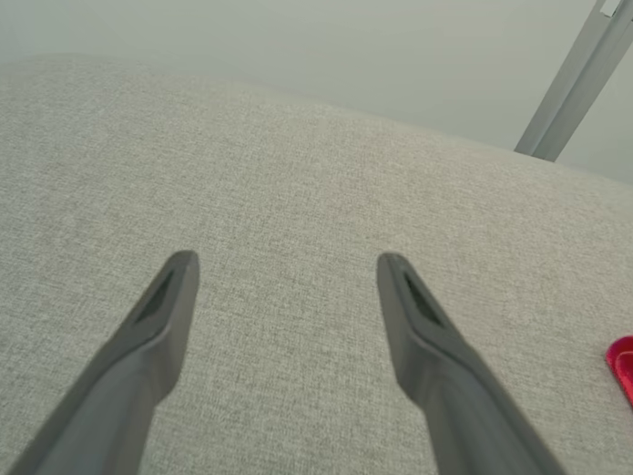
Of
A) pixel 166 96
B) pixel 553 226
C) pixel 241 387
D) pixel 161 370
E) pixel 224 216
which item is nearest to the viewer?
pixel 161 370

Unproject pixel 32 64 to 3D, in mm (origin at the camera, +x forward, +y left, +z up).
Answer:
(375, 257, 158)

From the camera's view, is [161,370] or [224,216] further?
[224,216]

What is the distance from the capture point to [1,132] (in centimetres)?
26.9

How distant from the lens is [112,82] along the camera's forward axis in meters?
0.358

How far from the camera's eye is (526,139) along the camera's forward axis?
73.4cm

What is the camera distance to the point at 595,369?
22.2 centimetres

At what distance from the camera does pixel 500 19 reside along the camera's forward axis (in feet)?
2.075

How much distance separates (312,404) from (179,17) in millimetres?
673

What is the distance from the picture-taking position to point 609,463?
0.615 feet

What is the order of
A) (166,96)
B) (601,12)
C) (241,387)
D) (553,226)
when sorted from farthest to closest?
1. (601,12)
2. (166,96)
3. (553,226)
4. (241,387)

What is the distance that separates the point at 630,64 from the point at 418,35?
297 mm

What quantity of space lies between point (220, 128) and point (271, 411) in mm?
222

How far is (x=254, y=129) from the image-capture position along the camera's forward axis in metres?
0.334

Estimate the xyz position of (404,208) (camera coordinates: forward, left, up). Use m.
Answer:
(0.291, -0.056, 0.019)

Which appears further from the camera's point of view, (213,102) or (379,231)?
(213,102)

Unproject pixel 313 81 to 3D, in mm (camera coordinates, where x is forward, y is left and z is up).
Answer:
(708, 4, 247)

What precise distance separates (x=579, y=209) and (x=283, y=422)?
0.292 meters

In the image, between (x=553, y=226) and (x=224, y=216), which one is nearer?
(x=224, y=216)

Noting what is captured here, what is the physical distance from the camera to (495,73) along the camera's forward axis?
2.217 ft

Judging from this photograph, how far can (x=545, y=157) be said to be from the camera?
0.751 meters

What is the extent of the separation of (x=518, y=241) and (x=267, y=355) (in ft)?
0.613

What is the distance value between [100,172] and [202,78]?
0.610 ft
